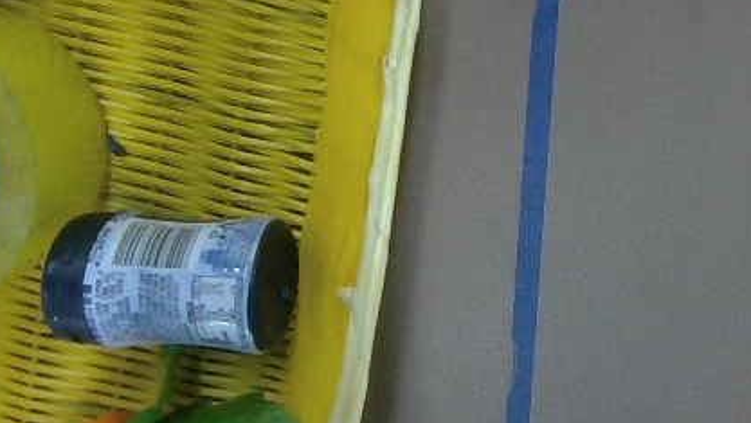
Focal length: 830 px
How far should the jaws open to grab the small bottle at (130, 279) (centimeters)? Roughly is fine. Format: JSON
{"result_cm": 4}
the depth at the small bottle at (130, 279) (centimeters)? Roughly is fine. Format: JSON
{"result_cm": 29}
